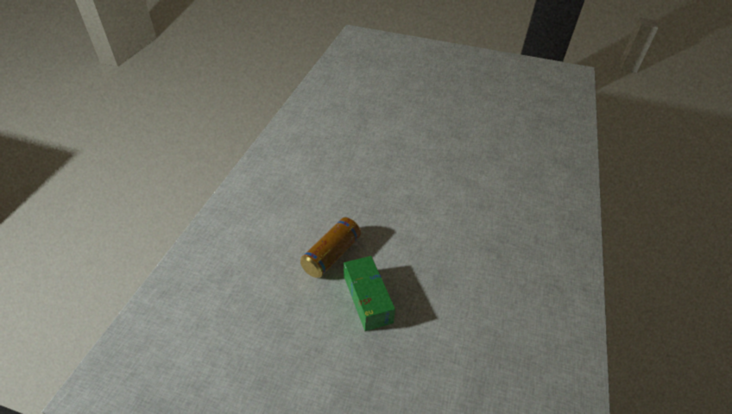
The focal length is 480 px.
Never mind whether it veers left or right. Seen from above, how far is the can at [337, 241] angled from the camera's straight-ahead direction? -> 33 degrees
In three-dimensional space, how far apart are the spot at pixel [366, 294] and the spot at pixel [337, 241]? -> 13.0 cm
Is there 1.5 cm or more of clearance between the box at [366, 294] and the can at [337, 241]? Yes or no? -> Yes
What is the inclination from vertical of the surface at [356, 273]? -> 90 degrees
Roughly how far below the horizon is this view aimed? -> 46 degrees
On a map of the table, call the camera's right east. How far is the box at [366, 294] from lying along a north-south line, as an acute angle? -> 21 degrees
